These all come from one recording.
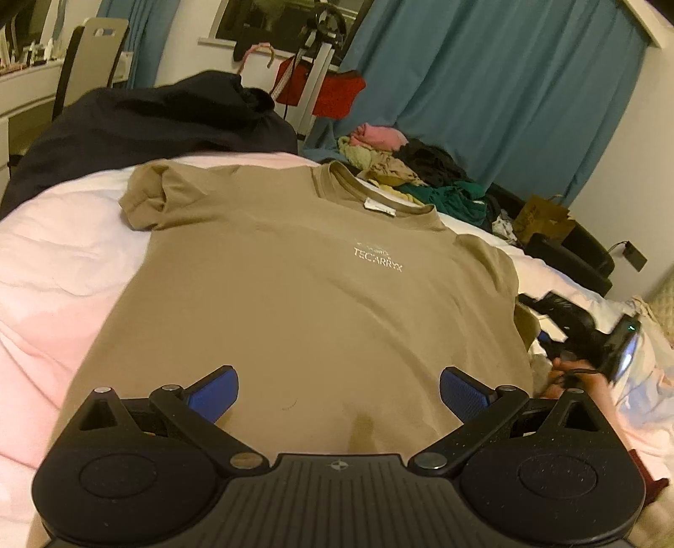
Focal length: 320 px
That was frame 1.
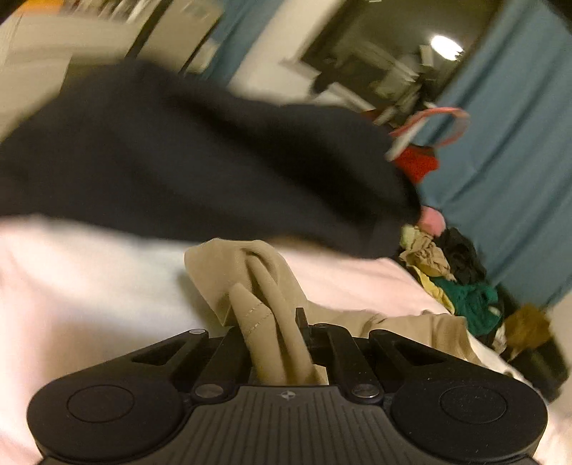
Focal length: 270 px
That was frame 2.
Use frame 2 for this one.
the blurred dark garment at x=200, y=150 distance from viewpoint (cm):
17.0
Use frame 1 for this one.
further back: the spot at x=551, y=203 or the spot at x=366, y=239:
spot at x=551, y=203
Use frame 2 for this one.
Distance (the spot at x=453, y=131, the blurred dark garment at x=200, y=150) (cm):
123.6
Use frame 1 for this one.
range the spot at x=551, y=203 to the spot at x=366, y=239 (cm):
147.6
